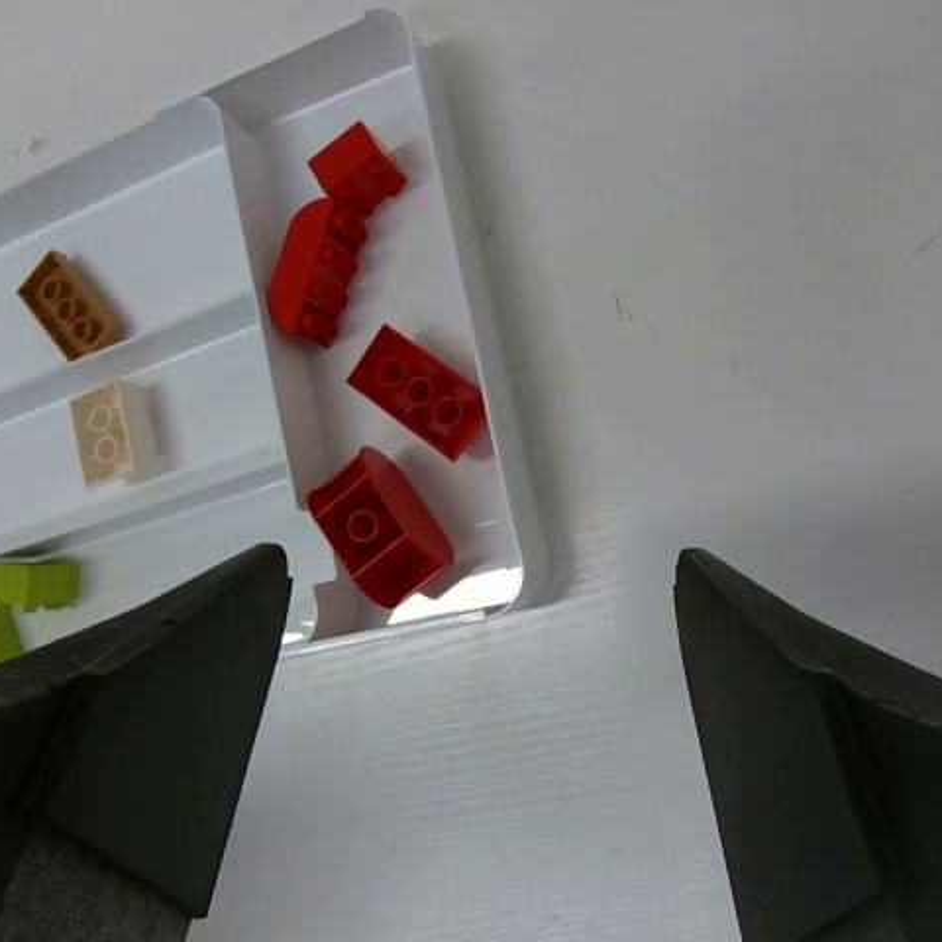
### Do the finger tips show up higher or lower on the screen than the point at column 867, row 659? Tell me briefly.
The finger tips are higher in the image.

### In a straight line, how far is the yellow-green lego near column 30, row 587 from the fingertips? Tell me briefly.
Roughly 32 centimetres.

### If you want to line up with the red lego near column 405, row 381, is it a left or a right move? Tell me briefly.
The red lego near column 405, row 381? left.

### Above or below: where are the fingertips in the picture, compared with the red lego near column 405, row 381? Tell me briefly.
The fingertips appear below the red lego near column 405, row 381 in the picture.

